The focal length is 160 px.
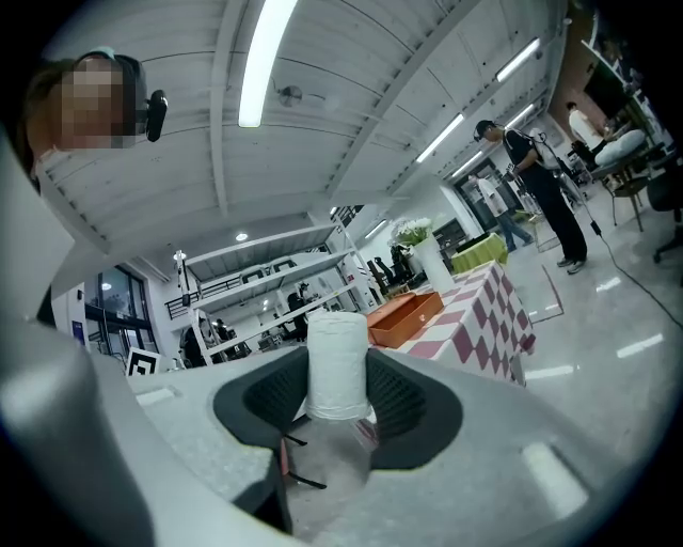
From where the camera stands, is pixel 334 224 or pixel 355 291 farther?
pixel 355 291

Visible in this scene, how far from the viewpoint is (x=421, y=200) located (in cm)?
422.2

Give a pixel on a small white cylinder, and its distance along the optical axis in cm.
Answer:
(336, 366), 8.8 cm

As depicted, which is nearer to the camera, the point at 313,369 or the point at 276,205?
the point at 313,369

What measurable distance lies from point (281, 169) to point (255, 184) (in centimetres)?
44.1

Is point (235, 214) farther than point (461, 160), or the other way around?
point (461, 160)

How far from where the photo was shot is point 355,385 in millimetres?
88

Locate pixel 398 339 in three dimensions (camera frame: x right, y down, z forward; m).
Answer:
(0.165, 0.191, 0.406)

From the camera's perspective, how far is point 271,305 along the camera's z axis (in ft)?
17.325

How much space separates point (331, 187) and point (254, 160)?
1558 mm

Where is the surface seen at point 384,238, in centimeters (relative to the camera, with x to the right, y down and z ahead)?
(157.4, -105.0, 530.7)

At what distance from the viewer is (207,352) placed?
1.035 m

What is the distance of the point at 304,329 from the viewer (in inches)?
116.66

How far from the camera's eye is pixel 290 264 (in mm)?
1875

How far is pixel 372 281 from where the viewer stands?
2.075 meters

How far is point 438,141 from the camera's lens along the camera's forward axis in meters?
2.148

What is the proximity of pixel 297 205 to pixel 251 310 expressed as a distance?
3990mm

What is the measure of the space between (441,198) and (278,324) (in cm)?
488.5
